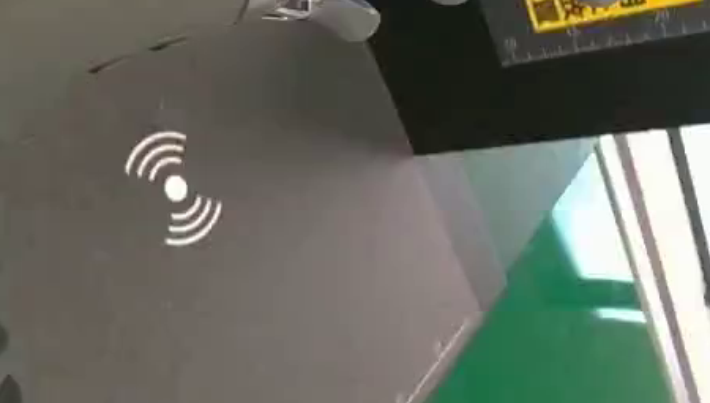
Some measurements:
The camera sees point (284,169) at a depth of 380mm.
Measured in 3D, the distance from point (205,365) to point (269,258) is 62mm.
Along the camera's viewing axis, point (444,89) is 411mm out.
The distance between the lens and point (205,365) is 339mm.
As the crow flies, point (313,127) to point (444,89) is 83mm.
The distance between the camera and point (313,127) comes out to 398mm.
Straight-line distance, point (486,79) to point (284,169): 126mm.
